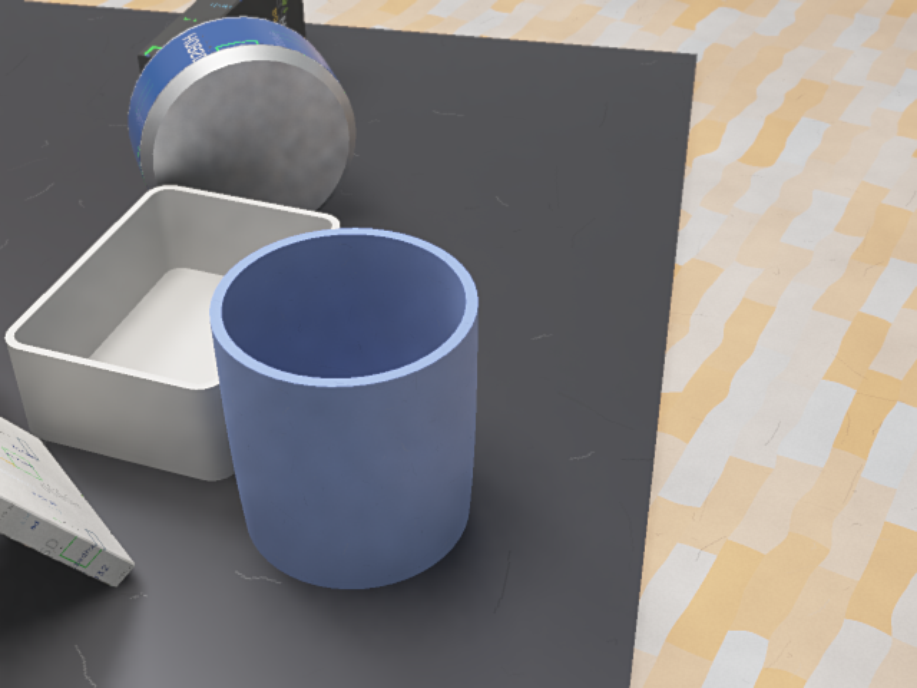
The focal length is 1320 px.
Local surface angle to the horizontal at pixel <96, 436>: 90°
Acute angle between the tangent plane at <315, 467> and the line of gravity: 1°
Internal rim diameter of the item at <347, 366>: 6.8 cm
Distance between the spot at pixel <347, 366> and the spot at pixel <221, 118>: 12.6 cm
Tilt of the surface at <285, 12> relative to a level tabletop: 90°
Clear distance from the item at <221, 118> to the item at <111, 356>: 0.5 cm
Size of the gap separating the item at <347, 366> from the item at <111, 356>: 0.6 cm
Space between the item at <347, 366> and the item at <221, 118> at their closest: 11.7 cm
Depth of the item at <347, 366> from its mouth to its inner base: 7.1 cm
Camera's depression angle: 38°
